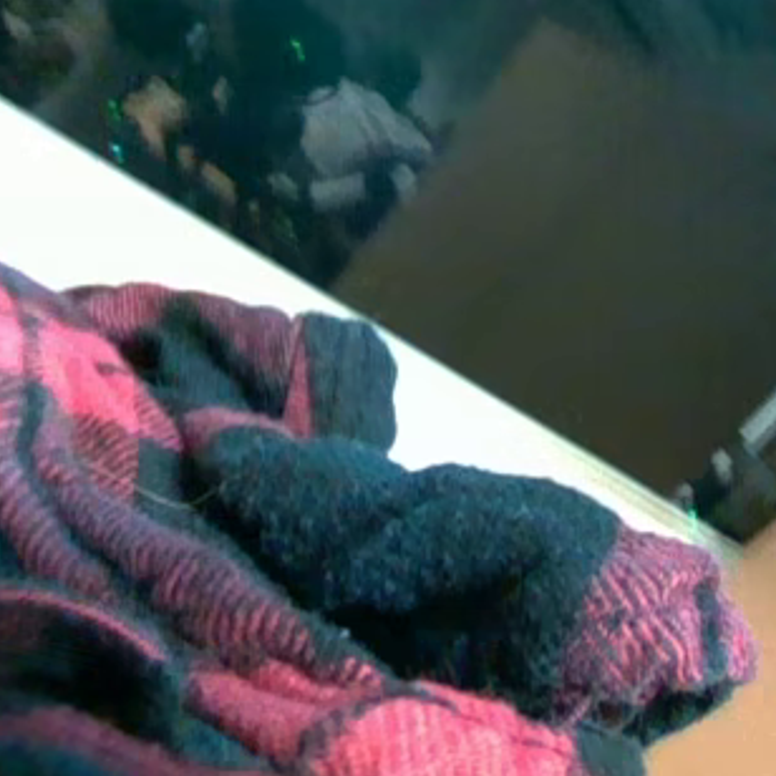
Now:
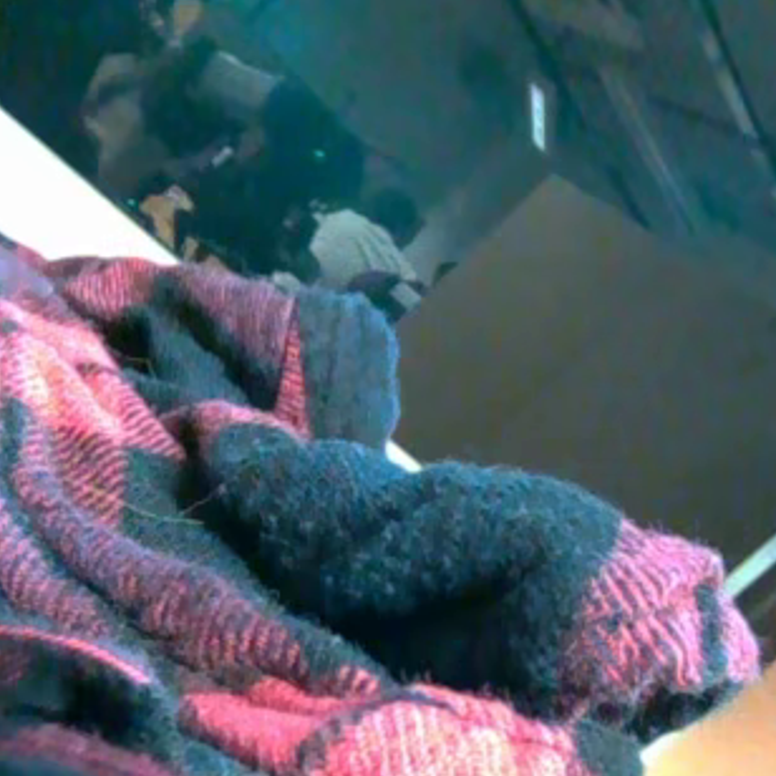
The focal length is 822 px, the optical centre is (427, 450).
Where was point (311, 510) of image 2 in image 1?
moved
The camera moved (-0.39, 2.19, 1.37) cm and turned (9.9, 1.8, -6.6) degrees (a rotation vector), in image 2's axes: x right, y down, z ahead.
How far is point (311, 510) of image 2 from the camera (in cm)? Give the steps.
Same point in image 1: it moved, so can't triangulate
Depth ≈ 8.1 cm
